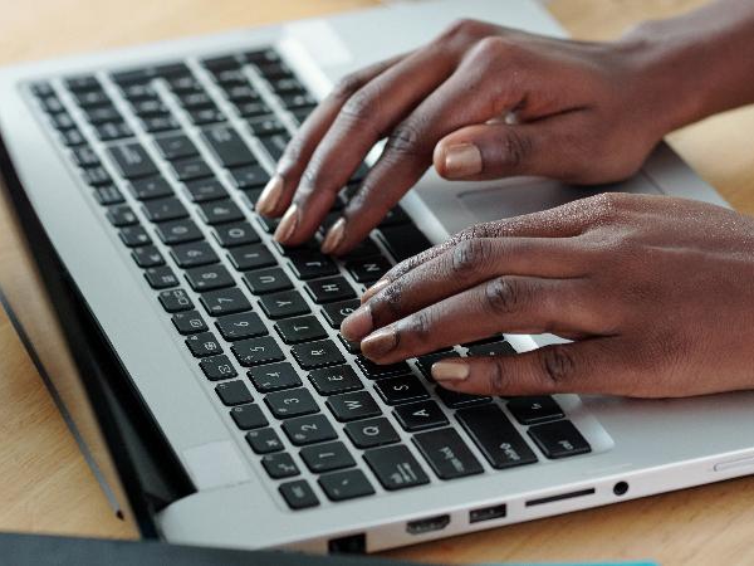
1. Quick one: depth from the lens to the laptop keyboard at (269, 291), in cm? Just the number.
82.6
